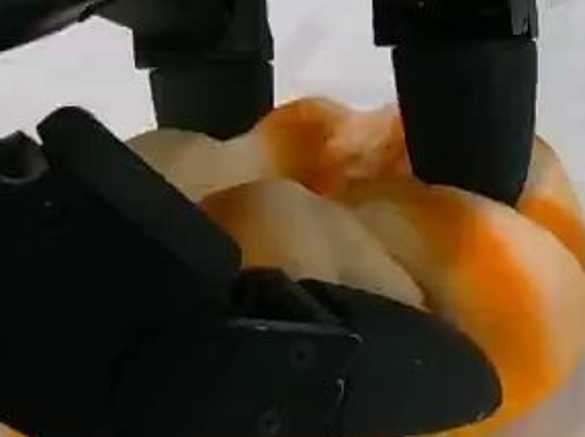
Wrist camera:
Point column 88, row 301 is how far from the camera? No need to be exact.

87 mm

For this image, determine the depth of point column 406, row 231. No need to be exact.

128 mm

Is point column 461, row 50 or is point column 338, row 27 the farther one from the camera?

point column 338, row 27

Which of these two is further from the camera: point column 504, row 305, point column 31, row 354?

point column 504, row 305

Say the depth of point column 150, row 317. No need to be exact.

90 mm

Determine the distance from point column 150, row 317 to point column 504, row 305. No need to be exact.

59 mm

